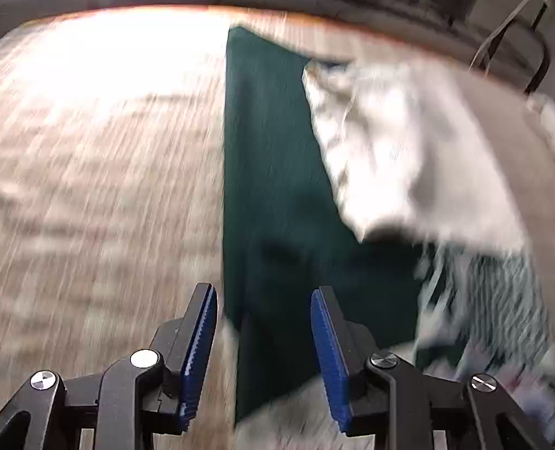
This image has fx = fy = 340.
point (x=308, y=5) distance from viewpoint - 44 inches.
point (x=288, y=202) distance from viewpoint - 9 inches.
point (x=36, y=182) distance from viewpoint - 8 inches.
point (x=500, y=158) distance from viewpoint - 12 inches.
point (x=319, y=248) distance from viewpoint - 8 inches.
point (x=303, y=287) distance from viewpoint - 7 inches.
